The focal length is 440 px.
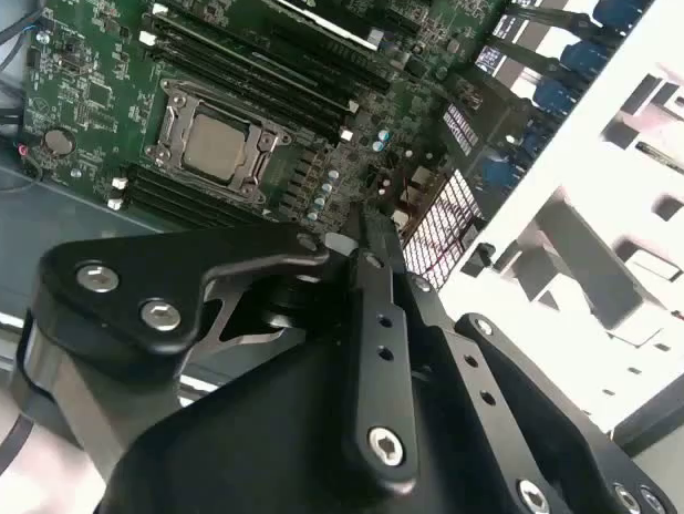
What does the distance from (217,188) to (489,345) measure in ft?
0.96

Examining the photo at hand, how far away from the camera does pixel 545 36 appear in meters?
0.29

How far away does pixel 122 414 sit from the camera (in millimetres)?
67

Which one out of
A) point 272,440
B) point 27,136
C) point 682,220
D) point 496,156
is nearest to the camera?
point 272,440

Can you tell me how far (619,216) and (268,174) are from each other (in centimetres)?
30.1

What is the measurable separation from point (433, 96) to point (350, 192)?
0.10 meters

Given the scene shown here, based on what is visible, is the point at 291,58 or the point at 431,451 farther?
the point at 291,58

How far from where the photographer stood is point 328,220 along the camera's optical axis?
1.230 ft

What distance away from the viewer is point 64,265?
0.239ft

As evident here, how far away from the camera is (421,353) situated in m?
0.11

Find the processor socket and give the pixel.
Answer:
(214,146)

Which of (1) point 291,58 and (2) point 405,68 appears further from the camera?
(1) point 291,58

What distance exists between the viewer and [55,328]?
69mm

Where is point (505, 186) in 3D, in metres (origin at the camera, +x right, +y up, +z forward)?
(0.081, 0.035, 0.218)

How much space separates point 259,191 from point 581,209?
274 mm

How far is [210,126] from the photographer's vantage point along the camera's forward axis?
12.90 inches

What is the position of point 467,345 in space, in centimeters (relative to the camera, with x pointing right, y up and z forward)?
(2.9, -2.0, 10.2)

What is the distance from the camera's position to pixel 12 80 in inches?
13.11
